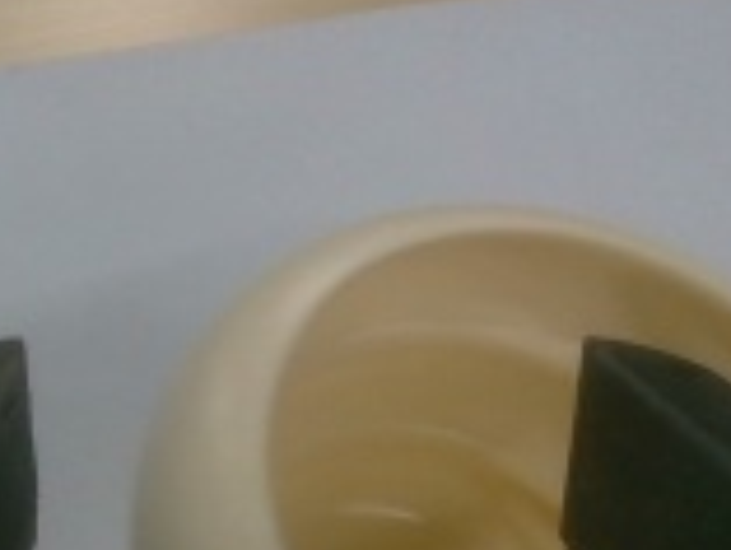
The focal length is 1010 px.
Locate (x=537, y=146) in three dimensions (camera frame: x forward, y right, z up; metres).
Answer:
(0.311, 0.049, 0.037)

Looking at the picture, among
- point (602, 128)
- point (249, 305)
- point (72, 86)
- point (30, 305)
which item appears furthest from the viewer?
point (602, 128)

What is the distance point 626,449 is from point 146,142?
20.4 cm

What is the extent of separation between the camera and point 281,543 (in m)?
0.107

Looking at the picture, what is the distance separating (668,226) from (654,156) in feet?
0.090

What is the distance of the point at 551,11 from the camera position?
0.355 m

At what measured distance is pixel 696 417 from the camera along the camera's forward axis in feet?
0.291

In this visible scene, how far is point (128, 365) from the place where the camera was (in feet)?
0.751

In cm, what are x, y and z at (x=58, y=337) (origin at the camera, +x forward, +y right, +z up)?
(22.9, -7.2, -1.5)

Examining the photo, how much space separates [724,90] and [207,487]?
0.931 feet

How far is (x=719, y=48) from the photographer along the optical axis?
14.32 inches

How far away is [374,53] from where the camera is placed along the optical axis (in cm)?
32.1

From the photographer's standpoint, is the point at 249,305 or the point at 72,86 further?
the point at 72,86

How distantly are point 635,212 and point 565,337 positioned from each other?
6.10 inches

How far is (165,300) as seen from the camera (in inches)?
9.57

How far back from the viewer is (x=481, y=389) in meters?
0.167

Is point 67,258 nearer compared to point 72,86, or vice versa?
point 67,258

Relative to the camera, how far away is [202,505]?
0.110 metres

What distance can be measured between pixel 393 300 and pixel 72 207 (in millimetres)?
137

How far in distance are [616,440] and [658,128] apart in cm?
24.8

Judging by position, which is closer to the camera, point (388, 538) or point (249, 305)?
point (249, 305)

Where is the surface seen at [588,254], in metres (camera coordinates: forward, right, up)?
(0.150, 0.031, 0.003)

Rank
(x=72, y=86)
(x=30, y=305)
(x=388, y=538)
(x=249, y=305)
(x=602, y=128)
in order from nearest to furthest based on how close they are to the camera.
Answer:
(x=249, y=305) → (x=388, y=538) → (x=30, y=305) → (x=72, y=86) → (x=602, y=128)
